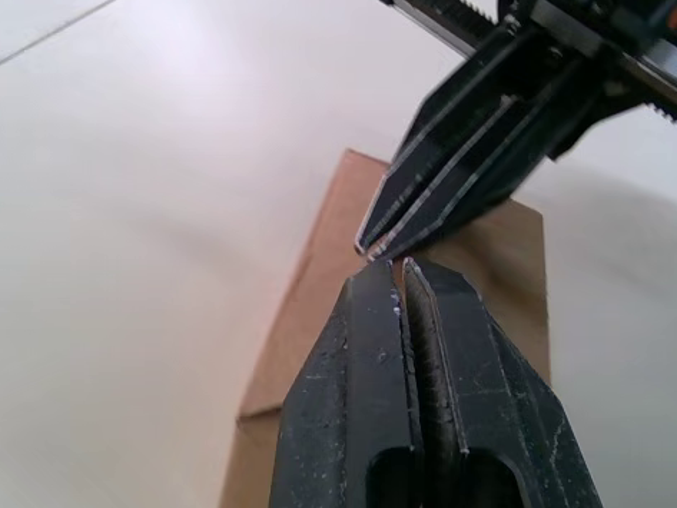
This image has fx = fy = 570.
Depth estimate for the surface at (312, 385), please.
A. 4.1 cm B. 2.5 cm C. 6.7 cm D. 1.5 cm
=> C
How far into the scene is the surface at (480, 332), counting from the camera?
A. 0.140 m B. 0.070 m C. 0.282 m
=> B
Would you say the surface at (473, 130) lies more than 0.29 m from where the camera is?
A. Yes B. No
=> B
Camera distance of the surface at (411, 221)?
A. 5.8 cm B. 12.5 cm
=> B
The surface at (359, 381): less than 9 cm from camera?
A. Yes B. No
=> A
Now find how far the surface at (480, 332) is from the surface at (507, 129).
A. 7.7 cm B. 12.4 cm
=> A
